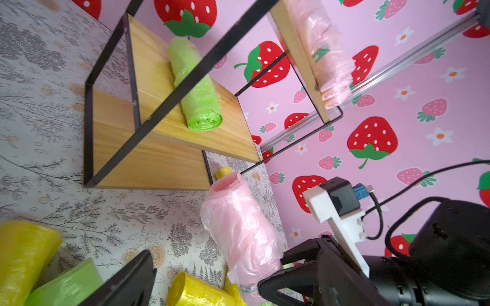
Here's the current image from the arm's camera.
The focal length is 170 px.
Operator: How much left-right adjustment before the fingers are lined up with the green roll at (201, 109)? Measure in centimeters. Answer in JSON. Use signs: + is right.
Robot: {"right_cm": -5.1}
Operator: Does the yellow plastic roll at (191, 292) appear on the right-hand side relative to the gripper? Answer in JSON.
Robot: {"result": false}
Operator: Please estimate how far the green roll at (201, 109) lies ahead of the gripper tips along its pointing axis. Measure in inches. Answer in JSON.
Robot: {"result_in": 7.0}
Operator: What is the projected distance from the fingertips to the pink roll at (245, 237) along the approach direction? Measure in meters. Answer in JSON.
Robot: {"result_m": 0.063}
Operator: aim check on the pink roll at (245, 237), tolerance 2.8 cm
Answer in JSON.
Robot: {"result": false}
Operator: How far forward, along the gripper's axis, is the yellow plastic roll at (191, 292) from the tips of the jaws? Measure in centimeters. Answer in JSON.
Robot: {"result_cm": 9.6}
